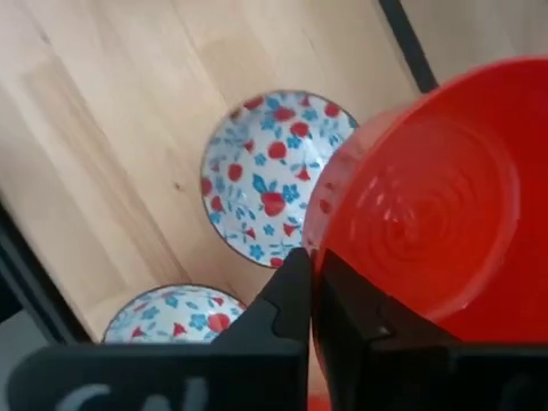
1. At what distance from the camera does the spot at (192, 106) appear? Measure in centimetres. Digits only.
29.2
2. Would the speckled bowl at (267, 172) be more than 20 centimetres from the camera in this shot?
yes
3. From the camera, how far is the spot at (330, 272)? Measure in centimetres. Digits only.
8.6
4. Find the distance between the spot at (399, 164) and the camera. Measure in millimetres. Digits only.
134
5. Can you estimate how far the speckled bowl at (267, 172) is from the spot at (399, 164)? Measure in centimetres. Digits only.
16.5
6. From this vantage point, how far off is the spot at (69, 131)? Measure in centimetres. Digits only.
28.8
